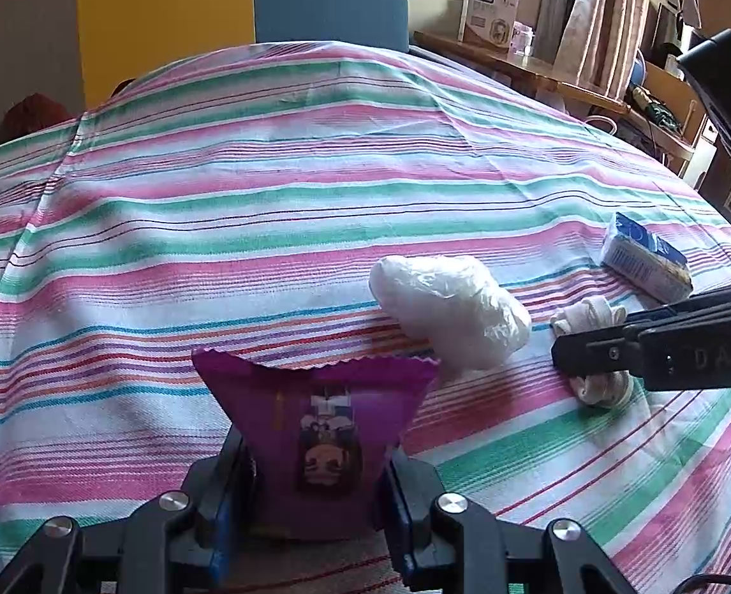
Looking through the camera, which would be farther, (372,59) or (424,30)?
(424,30)

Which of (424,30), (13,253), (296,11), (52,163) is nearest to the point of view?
(13,253)

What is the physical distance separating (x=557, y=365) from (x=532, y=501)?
0.068m

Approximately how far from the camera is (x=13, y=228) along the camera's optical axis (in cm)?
18.0

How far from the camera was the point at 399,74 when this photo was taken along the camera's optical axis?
0.364m

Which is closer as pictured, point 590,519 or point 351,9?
point 590,519

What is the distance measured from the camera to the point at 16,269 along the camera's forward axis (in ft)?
0.518

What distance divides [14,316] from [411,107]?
361mm

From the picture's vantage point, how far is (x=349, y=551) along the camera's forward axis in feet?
0.315

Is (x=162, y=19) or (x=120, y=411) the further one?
(x=162, y=19)

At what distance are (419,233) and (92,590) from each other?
0.716ft

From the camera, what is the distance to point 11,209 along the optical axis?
19.4 centimetres

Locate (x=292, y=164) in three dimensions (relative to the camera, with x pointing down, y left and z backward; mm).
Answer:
(-94, 49, -262)

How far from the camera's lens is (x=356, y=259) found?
0.644 ft

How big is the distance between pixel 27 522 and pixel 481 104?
1.731ft

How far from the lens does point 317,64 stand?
0.334 meters

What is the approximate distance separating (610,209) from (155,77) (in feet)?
1.628

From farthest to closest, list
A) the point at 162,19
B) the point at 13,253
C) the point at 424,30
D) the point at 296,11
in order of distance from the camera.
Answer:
1. the point at 424,30
2. the point at 296,11
3. the point at 162,19
4. the point at 13,253

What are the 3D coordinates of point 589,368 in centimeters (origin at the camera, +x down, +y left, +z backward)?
(2.9, -9.8, -14.8)

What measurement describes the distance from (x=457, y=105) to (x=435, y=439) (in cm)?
38.4

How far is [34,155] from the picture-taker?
0.250 m

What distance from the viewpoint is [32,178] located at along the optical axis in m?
0.226

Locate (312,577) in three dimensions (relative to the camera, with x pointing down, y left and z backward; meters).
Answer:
(0.078, 0.012, -0.089)
